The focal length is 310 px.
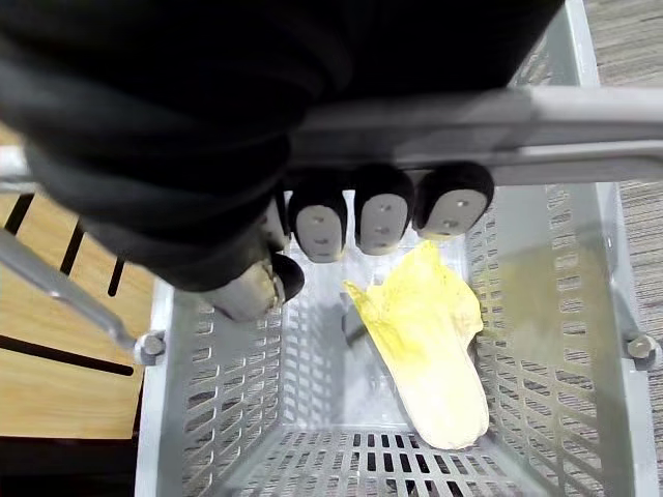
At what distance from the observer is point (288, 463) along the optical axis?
24.7cm

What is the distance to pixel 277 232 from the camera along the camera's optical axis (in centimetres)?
8.5

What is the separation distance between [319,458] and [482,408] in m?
0.143

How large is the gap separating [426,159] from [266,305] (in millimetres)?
63

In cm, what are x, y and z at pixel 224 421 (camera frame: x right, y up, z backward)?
(-7.0, -11.4, -22.2)

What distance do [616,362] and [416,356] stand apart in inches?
6.20

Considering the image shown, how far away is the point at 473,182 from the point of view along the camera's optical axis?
0.255ft

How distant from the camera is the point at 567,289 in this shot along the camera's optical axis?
0.160m

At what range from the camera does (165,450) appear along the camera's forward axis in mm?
167

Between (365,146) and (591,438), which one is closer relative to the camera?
(365,146)

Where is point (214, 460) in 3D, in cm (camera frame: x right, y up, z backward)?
(-7.3, -13.5, -21.1)

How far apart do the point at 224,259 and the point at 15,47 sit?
44 mm

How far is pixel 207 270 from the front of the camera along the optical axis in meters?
0.071

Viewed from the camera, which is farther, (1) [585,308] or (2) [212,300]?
(1) [585,308]

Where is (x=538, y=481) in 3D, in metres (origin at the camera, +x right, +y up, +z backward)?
(0.144, -0.149, -0.208)

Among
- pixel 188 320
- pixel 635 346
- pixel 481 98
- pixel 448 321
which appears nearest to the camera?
pixel 481 98

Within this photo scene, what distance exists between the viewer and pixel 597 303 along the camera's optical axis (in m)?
0.144

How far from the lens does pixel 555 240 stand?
16.8 cm

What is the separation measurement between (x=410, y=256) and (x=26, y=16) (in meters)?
0.286

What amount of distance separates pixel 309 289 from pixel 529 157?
0.282 m

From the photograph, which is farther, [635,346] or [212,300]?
[635,346]

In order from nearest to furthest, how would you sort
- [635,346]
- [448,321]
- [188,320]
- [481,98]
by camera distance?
[481,98], [635,346], [188,320], [448,321]

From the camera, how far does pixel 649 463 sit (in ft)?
0.416
